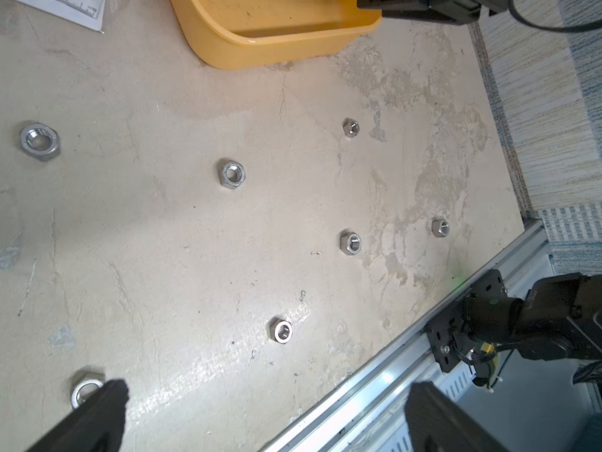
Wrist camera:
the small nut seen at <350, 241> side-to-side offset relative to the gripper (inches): right by 3.8
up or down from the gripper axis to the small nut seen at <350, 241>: down
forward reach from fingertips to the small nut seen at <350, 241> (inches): 10.0
